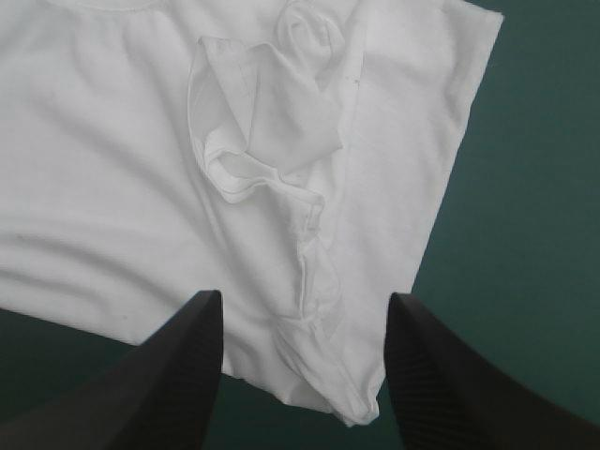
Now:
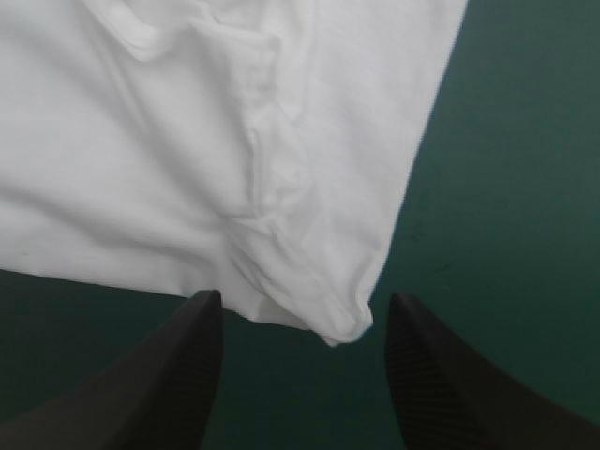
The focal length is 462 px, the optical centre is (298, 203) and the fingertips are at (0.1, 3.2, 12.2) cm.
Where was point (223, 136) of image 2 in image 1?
[281, 258]
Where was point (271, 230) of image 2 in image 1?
[310, 329]
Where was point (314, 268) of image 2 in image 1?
[339, 362]
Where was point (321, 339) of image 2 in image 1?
[340, 420]
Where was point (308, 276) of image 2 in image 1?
[334, 367]
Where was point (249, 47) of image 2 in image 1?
[304, 202]
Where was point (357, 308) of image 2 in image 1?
[368, 401]
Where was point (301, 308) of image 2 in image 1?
[328, 391]
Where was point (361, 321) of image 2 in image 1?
[371, 411]
